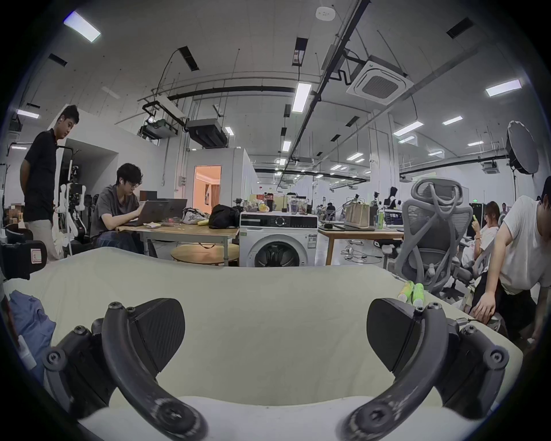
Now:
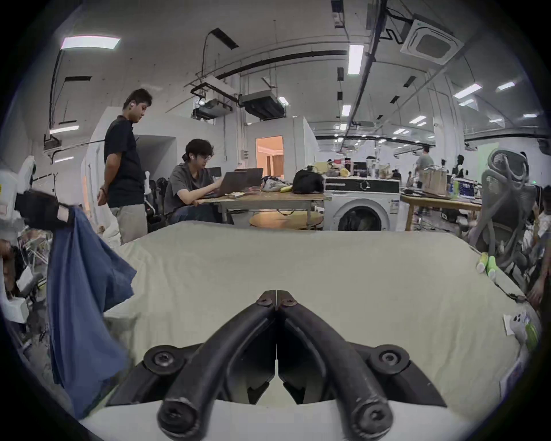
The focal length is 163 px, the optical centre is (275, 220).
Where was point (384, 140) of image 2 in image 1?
[321, 176]
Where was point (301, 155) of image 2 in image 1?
[237, 187]
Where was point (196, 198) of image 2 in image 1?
[118, 224]
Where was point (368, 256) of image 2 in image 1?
[265, 294]
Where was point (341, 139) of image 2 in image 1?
[280, 173]
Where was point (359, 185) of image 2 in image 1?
[275, 221]
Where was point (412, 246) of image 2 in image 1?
[321, 282]
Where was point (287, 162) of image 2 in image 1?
[224, 192]
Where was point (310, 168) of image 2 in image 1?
[239, 201]
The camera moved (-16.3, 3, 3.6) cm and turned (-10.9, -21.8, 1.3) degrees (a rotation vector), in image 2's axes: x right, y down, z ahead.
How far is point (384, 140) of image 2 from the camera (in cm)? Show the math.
Match in image 1: (321, 176)
Lens distortion: too large to triangulate
Estimated depth: about 616.4 cm
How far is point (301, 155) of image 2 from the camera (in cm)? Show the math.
Match in image 1: (237, 187)
Lens distortion: small
With the camera's turn undone = (237, 187) rotated by (10.9, 21.8, -1.3) degrees = (299, 154)
Disparity in x = 299 - 301 = -2 px, too small to triangulate
Estimated depth: about 574.3 cm
